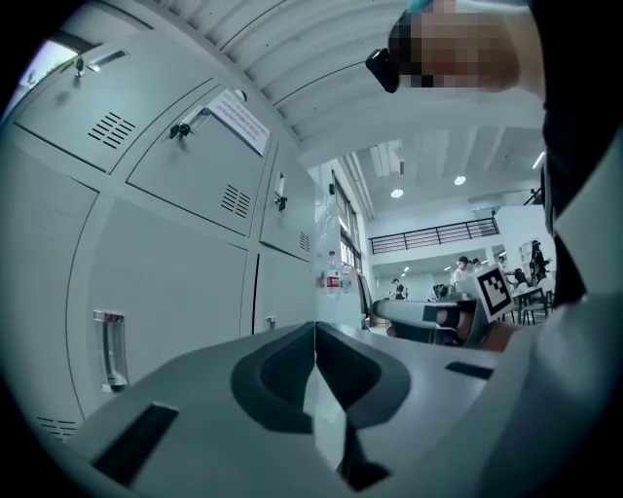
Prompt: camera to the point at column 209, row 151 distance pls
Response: about 25.0 cm

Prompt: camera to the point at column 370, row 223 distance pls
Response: about 591.6 cm

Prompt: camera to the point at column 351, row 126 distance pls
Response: about 118.5 cm

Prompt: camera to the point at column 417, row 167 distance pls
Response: about 377.4 cm

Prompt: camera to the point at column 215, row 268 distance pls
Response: about 24.5 cm

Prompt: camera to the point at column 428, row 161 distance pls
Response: about 345.8 cm

